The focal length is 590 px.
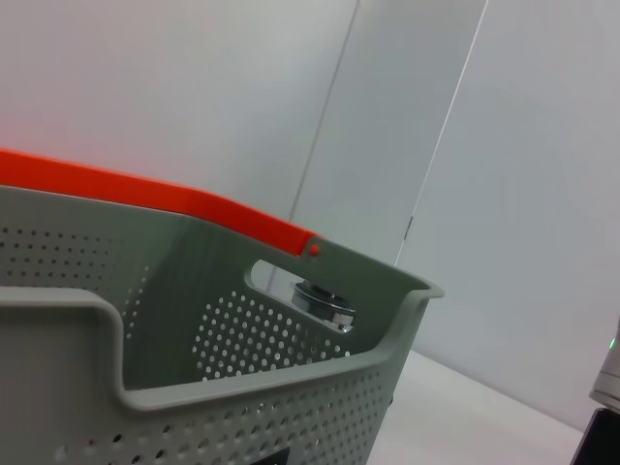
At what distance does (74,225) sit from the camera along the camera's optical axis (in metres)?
0.441

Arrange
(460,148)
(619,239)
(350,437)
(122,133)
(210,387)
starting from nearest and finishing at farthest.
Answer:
(210,387) < (350,437) < (122,133) < (619,239) < (460,148)

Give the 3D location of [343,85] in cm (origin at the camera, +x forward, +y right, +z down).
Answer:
(69.9, 4.7, -17.8)

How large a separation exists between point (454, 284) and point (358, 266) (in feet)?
1.840

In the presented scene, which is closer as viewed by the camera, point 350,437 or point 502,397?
point 350,437

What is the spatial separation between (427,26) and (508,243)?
350 mm

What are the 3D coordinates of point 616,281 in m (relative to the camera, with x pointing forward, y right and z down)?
(0.837, 0.439, 0.063)

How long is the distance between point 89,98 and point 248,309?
20.8 centimetres

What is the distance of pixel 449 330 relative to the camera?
3.152ft

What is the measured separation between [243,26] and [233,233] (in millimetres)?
189

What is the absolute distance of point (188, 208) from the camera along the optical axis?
0.514 meters

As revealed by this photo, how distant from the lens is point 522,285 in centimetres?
90.6

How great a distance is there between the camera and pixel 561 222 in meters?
0.883

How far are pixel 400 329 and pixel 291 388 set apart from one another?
0.092 m

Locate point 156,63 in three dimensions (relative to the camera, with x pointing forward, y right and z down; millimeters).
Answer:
(471, -117, -137)

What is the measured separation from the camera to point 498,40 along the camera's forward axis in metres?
0.958

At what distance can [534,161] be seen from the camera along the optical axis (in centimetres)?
91.2

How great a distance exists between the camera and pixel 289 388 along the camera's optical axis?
26.7cm

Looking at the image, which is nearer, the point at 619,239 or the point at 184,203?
the point at 184,203

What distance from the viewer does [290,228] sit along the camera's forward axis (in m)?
0.491

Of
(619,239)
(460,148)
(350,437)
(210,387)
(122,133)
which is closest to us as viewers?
(210,387)

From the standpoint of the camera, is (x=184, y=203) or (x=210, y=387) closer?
(x=210, y=387)

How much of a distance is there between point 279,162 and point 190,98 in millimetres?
155
